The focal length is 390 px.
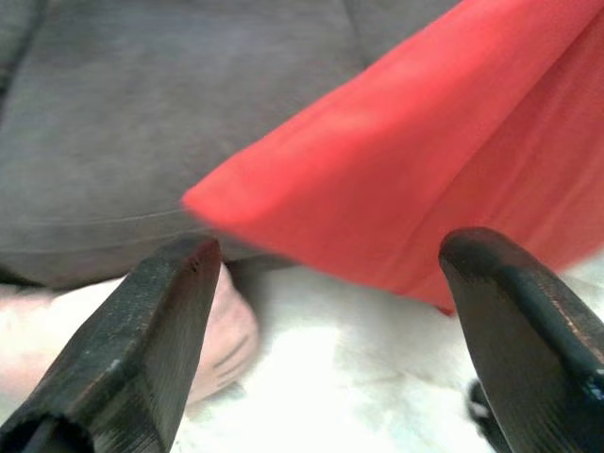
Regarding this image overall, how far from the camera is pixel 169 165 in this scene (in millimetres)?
441

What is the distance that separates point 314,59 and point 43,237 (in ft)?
1.270

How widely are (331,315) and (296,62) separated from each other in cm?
46.7

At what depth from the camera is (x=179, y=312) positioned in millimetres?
70

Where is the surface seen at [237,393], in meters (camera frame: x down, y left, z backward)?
(0.304, 0.122, -0.692)

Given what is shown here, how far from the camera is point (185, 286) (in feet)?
0.238

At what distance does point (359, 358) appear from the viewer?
69.7 cm

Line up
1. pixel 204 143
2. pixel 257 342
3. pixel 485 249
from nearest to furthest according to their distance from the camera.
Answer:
pixel 485 249 < pixel 204 143 < pixel 257 342

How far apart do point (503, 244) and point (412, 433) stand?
2.155 feet

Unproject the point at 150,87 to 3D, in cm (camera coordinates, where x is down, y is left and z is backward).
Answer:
(-16.7, 18.7, -46.5)

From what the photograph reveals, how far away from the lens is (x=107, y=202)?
0.445 m

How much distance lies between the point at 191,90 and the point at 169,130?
0.057m

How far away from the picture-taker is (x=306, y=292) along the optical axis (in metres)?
0.770

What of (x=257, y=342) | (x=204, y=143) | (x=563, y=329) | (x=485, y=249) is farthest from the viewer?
(x=257, y=342)

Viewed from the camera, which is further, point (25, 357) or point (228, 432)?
point (228, 432)

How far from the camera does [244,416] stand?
0.672m

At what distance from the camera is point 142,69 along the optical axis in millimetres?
478

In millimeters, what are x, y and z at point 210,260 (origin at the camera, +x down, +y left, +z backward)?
(9, 23, -95)

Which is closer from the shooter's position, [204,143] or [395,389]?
[204,143]

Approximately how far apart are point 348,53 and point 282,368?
0.537 meters

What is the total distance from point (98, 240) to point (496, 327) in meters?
0.484

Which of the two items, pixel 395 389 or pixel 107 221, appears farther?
pixel 395 389

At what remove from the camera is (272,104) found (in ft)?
1.465
